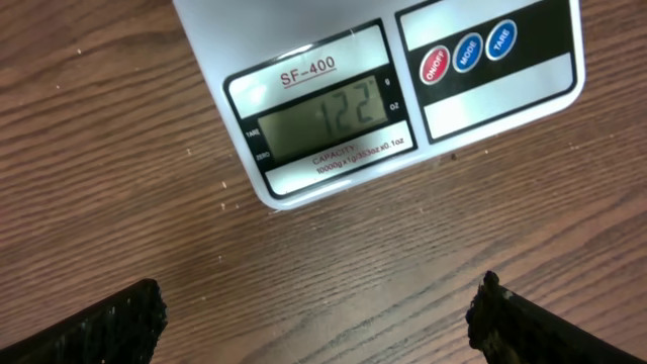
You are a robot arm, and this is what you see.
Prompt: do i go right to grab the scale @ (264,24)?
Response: no

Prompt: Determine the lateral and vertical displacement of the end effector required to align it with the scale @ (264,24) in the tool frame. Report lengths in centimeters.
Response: It's 2.3 cm left and 7.2 cm up.

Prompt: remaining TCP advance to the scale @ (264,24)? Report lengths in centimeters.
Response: I'd say 7.0 cm.

